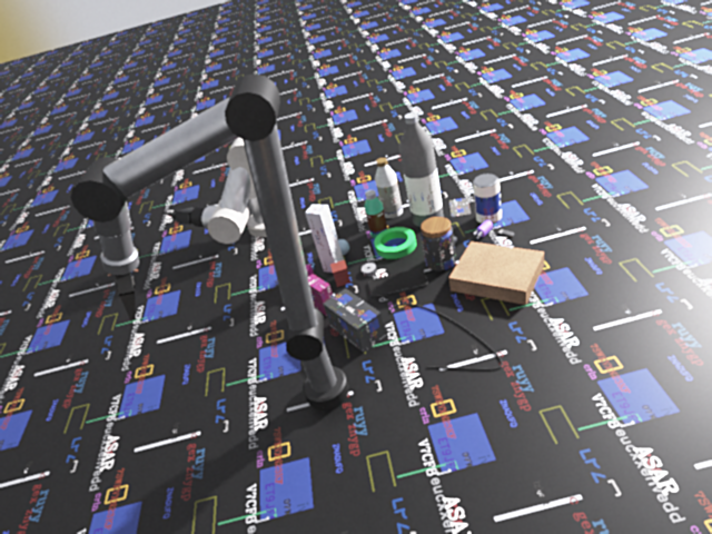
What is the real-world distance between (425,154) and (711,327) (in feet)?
2.408

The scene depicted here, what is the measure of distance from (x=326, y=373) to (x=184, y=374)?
400mm

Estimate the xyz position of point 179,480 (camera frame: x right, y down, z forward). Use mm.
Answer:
(-337, 407, 1057)

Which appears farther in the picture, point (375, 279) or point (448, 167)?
point (448, 167)

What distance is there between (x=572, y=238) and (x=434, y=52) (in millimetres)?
1640

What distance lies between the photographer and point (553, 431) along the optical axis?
967mm

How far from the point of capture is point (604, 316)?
1146 mm

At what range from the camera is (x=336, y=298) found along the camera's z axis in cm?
126.3

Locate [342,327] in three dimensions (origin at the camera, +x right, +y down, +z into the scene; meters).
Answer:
(-0.031, 0.136, 1.241)

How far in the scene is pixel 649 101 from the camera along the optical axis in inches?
71.93

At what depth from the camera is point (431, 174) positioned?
1.449 meters

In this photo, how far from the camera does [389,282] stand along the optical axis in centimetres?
137.3

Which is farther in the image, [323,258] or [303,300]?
[323,258]

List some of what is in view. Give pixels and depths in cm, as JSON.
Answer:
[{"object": "card", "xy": [460, 207], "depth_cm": 157.8}, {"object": "bottle", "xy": [419, 171], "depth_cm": 143.5}, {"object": "box", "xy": [497, 273], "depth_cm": 126.2}, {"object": "block", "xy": [340, 273], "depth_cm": 139.4}]

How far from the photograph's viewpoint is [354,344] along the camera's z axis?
4.051 ft

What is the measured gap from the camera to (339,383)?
43.84 inches

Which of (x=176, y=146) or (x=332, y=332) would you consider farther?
(x=332, y=332)

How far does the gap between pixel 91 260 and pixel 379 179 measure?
98.8cm
